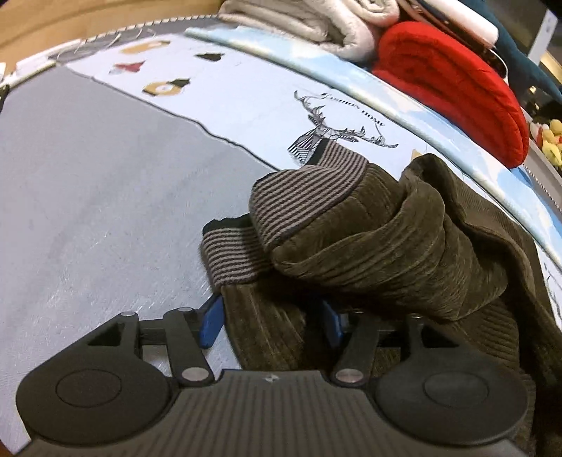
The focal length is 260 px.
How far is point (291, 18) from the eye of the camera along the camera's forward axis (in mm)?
585

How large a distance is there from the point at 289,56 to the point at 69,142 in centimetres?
49.9

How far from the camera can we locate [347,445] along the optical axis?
37mm

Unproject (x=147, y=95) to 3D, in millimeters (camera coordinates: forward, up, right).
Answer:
(274, 181, -164)

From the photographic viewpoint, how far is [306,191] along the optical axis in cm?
12.4

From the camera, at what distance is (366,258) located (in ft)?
0.37

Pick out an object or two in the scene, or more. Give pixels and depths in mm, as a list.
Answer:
- folded red quilt (456, 77): 479 mm
- grey sheet (105, 196): 173 mm

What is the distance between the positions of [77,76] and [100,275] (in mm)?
393

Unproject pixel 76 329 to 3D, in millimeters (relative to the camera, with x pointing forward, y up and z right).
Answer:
(113, -55, -116)

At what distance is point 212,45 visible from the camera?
46.6 cm

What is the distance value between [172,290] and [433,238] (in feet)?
0.49

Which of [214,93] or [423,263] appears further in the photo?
[214,93]

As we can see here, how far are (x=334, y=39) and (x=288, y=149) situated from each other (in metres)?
0.58

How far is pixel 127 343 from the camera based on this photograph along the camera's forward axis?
71mm

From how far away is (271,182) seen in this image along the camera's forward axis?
0.13 meters

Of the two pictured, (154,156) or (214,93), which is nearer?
(154,156)

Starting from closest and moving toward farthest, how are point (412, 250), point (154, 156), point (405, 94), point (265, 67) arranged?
point (412, 250) < point (154, 156) < point (265, 67) < point (405, 94)

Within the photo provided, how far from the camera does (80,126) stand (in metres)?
0.21
